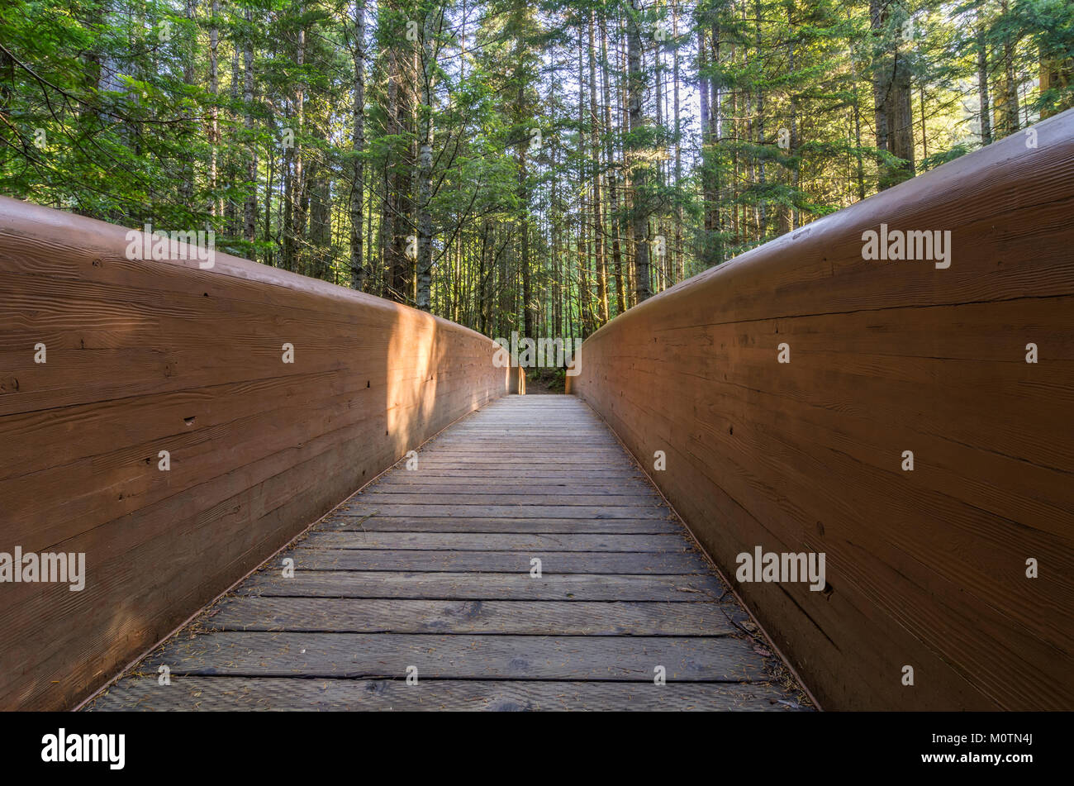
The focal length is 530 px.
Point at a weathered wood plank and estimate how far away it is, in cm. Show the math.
Pixel: (432, 698)
Edge pixels: (99, 698), (791, 703)
Apparent size = √((791 - 99)² + (703 - 698)²) = 692 px
True size ≈ 145.0 cm
Distance from the camera = focal length × true size / apparent size = 530 × 145.0 / 692 = 111.1 cm
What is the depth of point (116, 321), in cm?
112.1
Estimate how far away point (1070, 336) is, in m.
0.665
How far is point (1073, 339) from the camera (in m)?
0.661
